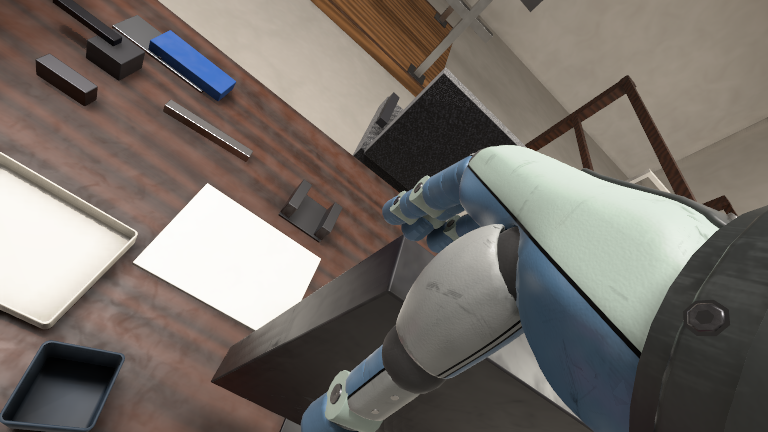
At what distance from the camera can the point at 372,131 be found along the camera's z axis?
160.3cm

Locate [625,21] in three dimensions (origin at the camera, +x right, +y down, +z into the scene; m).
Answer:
(3.682, -2.965, 5.467)

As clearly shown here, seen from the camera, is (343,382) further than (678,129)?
No

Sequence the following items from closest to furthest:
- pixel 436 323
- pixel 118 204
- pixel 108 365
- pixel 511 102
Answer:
pixel 436 323 < pixel 108 365 < pixel 118 204 < pixel 511 102

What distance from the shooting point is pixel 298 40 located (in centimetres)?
251.6

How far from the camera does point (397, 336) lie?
93mm

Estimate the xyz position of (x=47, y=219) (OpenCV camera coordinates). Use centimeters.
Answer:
(-54.0, 0.6, 57.6)

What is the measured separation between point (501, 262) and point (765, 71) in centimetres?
820.9

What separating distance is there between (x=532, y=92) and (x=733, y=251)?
644.1 centimetres

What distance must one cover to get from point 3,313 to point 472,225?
675 millimetres

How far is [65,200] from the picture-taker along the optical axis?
0.600 meters

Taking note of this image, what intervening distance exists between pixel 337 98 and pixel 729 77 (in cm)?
668.8

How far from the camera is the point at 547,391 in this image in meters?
0.265

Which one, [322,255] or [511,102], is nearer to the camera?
[322,255]

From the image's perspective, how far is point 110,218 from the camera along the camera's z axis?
0.604 metres

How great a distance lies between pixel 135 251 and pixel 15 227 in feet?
0.516

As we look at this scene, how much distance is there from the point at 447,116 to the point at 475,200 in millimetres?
1253

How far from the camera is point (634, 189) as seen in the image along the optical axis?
70 mm

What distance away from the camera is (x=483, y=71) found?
15.402 ft

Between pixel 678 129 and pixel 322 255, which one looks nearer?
pixel 322 255

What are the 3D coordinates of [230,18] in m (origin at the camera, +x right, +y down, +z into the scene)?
(-0.938, -1.207, 2.192)

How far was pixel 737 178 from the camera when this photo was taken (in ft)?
18.586

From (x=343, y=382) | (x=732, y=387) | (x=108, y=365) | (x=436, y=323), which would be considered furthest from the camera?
(x=108, y=365)
